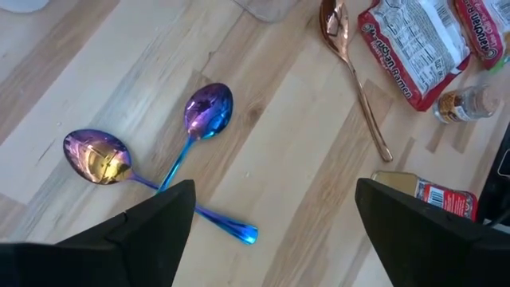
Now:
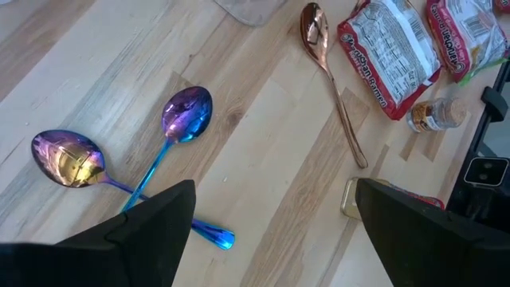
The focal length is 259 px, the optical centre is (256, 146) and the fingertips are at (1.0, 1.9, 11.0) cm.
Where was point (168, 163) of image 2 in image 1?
[192, 159]
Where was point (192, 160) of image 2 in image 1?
[214, 156]
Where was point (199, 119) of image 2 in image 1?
[220, 115]
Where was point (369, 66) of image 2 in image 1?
[392, 56]
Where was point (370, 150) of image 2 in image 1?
[395, 143]
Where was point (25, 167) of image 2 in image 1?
[58, 165]
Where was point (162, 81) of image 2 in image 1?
[183, 79]
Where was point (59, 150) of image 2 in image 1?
[88, 149]
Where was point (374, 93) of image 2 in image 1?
[398, 84]
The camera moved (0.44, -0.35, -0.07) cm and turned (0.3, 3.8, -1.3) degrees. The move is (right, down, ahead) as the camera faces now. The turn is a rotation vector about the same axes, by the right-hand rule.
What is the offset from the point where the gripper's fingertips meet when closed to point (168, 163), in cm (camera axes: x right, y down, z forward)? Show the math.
Same point in image 1: (192, 159)
Lens distortion: small
Without the rotation = (192, 159) rotated by (-0.3, -3.8, 1.3) degrees = (173, 159)
Disparity in x = 173 - 168 = 5 px, too small to triangulate
Depth by eye ≈ 25.2 cm
Right of the camera = (x - centre x) · depth / focal length = (168 - 256) · 25.2 / 259 = -8.6 cm
Down from the camera = (y - centre y) · depth / focal length = (163 - 146) · 25.2 / 259 = 1.7 cm
From the fingertips = (right, down, depth) - fingertips = (-8.6, 1.7, 25.2) - (1.0, 1.9, 11.0) = (-9.6, -0.2, 14.2) cm
Would the fingertips close on that exact spot? no
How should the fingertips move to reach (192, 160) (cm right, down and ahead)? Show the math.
Same point in image 1: (214, 156)
Lens distortion: small
Without the rotation = (214, 156) rotated by (-0.3, -3.8, 1.3) degrees = (196, 156)
Disparity in x = 196 - 192 = 4 px, too small to triangulate
Depth by eye ≈ 25.9 cm
Right of the camera = (x - centre x) · depth / focal length = (192 - 256) · 25.9 / 259 = -6.4 cm
Down from the camera = (y - centre y) · depth / focal length = (160 - 146) · 25.9 / 259 = 1.4 cm
From the fingertips = (right, down, depth) - fingertips = (-6.4, 1.4, 25.9) - (1.0, 1.9, 11.0) = (-7.4, -0.5, 14.9) cm
Would the fingertips close on that exact spot? no
